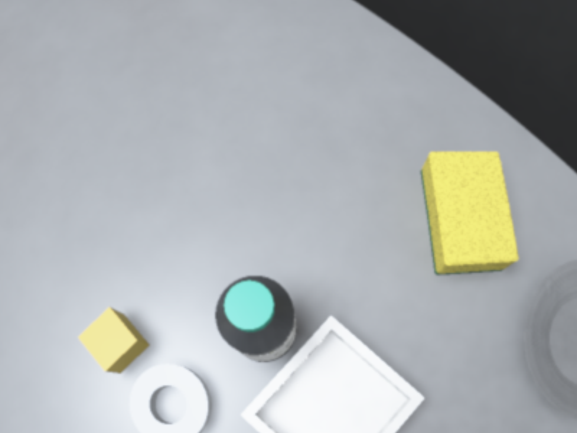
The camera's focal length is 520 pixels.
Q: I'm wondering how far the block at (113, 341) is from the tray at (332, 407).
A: As the crow flies, the tray at (332, 407) to the block at (113, 341) is 18.6 centimetres.
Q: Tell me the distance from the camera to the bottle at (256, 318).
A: The picture puts the bottle at (256, 318) at a depth of 31.0 centimetres.
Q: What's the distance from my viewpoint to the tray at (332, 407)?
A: The camera sees the tray at (332, 407) at a depth of 40.0 centimetres.
